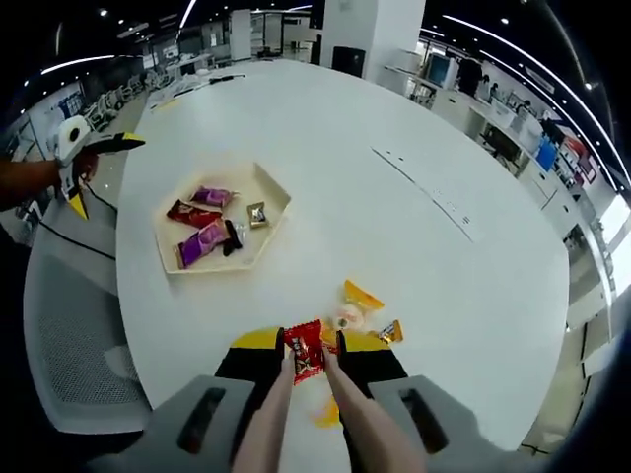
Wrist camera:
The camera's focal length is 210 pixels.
Q: distance between the yellow snack near 327,414 and the red packet near 305,352? In inches, please. A rough figure will do.
Answer:
They're about 5 inches apart.
Looking at this photo, what's the depth of the yellow snack near 327,414? In inches, please. A rough figure will do.
Answer:
Approximately 6 inches.
Could you estimate how far the red packet near 305,352 is from the camera? In inches, please. A rough figure will do.
Answer:
The camera is 5 inches from the red packet near 305,352.
Can you tell how far the spot at 366,133 is from the camera? In inches, please. A rough figure will do.
Answer:
19 inches, roughly.
How far apart, point to point, are the spot at 366,133 and the spot at 316,66? In inches, please. A rough figure will do.
Answer:
My estimate is 44 inches.
